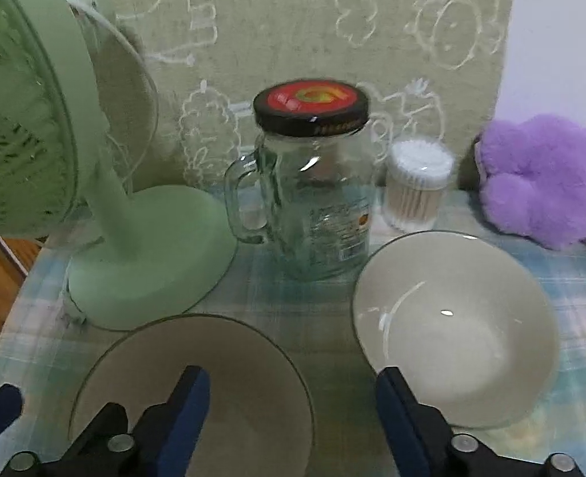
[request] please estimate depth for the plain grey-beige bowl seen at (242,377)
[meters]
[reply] 0.170 meters
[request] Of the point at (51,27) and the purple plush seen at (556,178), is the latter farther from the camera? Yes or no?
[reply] yes
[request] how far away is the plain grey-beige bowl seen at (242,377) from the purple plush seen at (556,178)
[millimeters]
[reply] 317 millimeters
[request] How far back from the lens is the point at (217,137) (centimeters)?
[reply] 34.1 centimeters
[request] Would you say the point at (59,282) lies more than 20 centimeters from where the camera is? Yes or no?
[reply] yes
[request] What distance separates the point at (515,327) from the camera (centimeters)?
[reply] 18.3 centimeters
